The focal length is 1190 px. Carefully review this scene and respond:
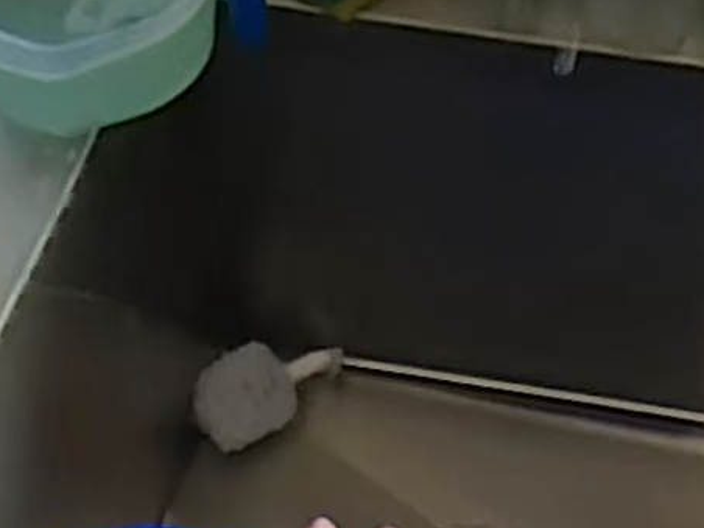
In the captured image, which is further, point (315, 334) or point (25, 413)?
point (315, 334)

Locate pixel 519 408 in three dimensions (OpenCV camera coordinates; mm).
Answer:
(134, 116, 961)

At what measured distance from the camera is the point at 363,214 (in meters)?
0.939

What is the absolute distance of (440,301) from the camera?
3.166 feet

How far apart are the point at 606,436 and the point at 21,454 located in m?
0.494

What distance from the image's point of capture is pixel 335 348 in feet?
3.126

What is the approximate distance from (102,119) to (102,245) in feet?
0.844

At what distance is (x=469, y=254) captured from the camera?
0.958 meters

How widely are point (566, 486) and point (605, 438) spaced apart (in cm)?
5.2

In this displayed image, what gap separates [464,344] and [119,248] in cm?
29.4

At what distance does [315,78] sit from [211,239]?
0.146 metres

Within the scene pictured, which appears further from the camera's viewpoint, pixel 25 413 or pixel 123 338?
pixel 123 338

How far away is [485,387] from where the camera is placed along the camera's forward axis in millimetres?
981

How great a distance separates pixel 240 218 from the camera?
91.7 centimetres

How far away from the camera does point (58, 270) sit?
2.769 ft

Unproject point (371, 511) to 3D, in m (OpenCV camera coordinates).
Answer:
(0.015, 0.191, 0.917)

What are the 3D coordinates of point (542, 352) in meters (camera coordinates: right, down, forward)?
(0.154, 0.072, 0.977)

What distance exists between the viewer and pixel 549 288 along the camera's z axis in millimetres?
965

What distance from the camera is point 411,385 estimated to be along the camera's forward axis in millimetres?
977

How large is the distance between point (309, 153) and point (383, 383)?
20.3cm
